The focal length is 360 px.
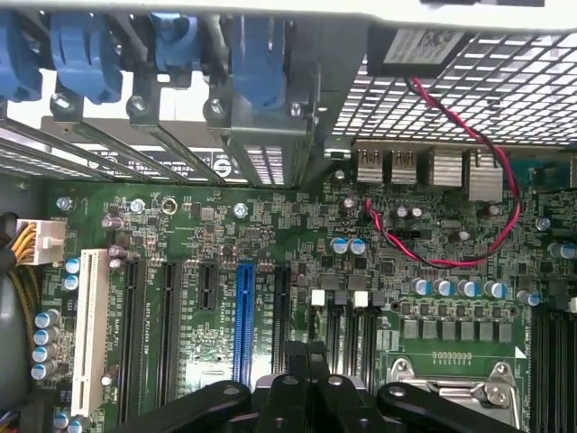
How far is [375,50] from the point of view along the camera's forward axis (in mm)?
66

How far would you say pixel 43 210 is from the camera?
0.199 m

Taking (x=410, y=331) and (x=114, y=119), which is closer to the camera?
(x=114, y=119)

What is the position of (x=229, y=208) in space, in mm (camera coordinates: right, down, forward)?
(-33, -7, 200)

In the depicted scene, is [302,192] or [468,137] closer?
[468,137]

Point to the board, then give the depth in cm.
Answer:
[270, 262], 19.9 cm

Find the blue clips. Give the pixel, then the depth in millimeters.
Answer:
[82,45], 78 millimeters

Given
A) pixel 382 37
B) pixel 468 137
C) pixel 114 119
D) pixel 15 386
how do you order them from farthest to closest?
1. pixel 15 386
2. pixel 468 137
3. pixel 114 119
4. pixel 382 37

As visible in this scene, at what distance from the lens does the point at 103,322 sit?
191 mm

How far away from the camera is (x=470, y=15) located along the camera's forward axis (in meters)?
0.052

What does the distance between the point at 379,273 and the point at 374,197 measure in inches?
1.69

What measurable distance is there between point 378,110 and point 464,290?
0.377ft

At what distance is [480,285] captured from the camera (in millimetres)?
197

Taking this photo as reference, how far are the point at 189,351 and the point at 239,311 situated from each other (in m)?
0.037

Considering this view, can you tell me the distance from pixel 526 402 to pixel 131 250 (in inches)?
9.27

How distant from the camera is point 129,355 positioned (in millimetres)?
191

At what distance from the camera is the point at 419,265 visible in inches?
7.79

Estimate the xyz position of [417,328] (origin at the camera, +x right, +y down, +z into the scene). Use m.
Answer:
(0.072, 0.060, 0.195)

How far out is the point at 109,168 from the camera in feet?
0.539
